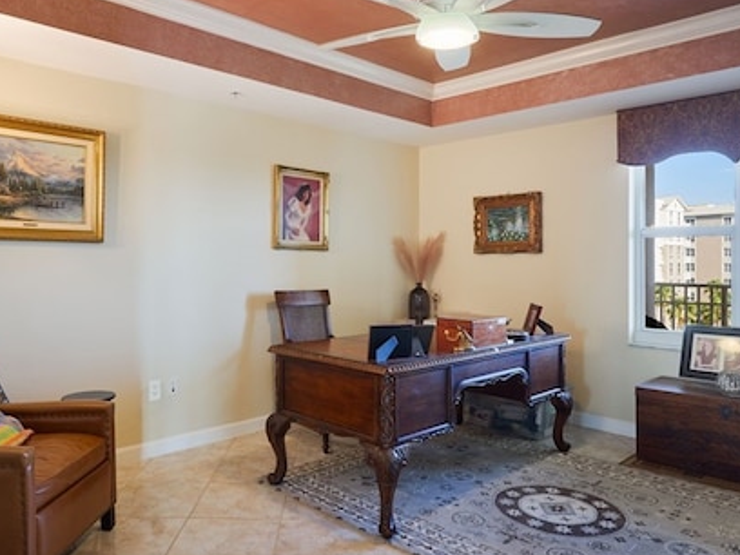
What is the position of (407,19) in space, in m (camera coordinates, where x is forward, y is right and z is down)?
(3.03, 0.20, -1.42)

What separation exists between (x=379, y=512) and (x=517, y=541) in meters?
0.60

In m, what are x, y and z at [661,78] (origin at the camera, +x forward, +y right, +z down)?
(3.34, 1.68, -1.16)

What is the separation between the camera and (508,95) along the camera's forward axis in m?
3.96

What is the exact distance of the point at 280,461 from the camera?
2999mm

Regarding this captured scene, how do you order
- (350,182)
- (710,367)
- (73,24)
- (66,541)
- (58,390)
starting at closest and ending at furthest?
1. (66,541)
2. (73,24)
3. (58,390)
4. (710,367)
5. (350,182)

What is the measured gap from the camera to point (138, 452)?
331 centimetres

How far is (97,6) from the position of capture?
2.52 meters

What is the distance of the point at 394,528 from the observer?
2534 mm

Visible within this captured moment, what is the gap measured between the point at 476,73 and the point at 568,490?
2.75 meters

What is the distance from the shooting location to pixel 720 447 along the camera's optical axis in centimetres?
323

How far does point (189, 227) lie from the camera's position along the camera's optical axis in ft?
11.5

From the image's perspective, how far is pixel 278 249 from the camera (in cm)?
403

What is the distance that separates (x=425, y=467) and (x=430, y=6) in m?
2.48

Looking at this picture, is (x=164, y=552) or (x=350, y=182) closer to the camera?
(x=164, y=552)

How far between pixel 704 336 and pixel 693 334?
0.06 meters

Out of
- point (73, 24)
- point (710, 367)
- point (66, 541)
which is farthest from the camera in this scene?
point (710, 367)

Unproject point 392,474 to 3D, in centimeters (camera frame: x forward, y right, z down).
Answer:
(248, 9, 85)

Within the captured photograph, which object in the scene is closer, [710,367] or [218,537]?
[218,537]

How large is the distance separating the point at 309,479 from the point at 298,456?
0.39 m

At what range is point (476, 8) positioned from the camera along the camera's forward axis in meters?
2.12

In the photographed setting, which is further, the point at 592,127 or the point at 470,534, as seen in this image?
the point at 592,127

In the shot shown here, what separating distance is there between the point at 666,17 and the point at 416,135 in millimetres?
1965
